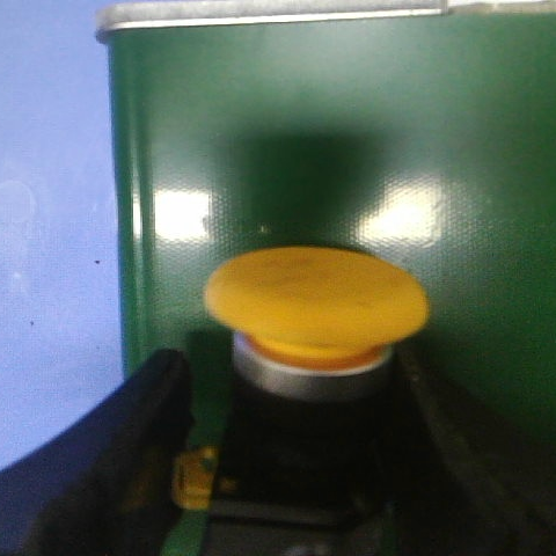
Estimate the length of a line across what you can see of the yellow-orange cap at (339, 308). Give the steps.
Physical size: about 4.5 cm
Edge pixels: (207, 308), (428, 308)
Size in the image = 428 - 207 = 221 px
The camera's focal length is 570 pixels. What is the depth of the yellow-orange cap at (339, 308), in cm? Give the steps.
Distance from the camera = focal length * physical size / size in the image = 570 * 4.5 / 221 = 11.6 cm
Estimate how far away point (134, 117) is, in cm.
13.2
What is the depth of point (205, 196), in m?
0.133
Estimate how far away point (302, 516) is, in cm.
9.7
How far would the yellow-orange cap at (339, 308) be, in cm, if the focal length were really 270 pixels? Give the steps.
Distance from the camera = focal length * physical size / size in the image = 270 * 4.5 / 221 = 5.5 cm
